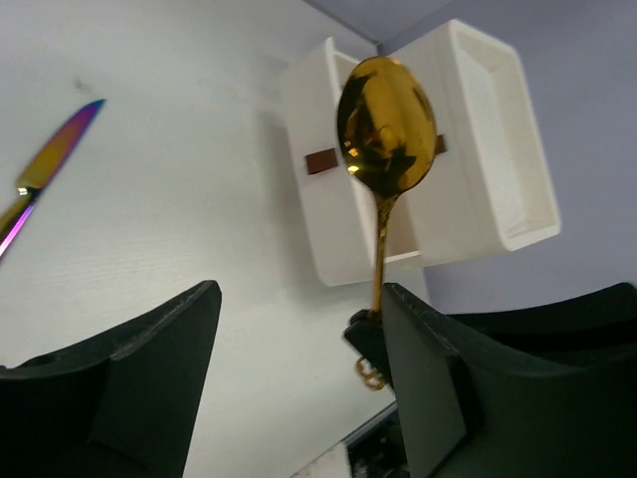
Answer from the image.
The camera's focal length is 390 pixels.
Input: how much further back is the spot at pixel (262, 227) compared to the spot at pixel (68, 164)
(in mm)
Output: 160 mm
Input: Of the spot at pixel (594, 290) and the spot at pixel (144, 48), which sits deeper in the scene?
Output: the spot at pixel (594, 290)
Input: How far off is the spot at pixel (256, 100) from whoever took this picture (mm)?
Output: 534 mm
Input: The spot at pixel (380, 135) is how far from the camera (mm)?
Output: 162 mm
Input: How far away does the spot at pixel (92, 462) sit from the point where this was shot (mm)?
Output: 71 mm
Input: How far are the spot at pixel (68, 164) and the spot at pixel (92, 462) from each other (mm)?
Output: 338 mm
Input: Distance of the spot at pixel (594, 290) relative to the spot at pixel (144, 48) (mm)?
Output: 766 mm
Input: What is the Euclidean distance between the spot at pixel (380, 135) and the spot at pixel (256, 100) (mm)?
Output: 417 mm
